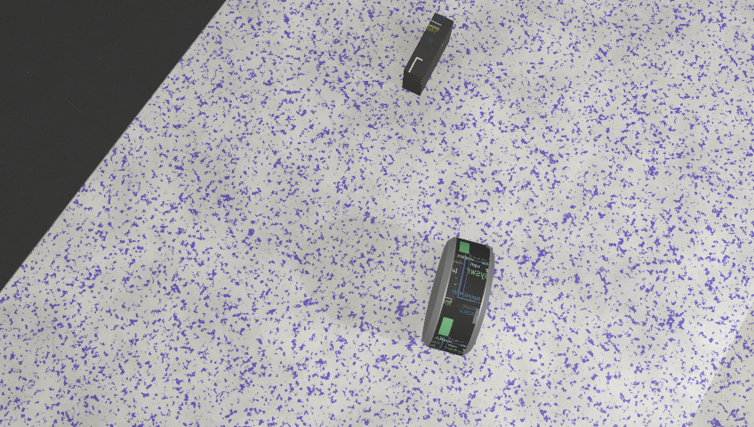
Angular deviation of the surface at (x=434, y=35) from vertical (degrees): 90
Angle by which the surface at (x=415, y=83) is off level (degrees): 90
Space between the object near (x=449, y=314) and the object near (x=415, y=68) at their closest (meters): 0.134
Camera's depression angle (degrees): 78
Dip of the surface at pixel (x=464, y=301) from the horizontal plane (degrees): 10
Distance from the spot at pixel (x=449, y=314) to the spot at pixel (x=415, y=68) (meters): 0.207
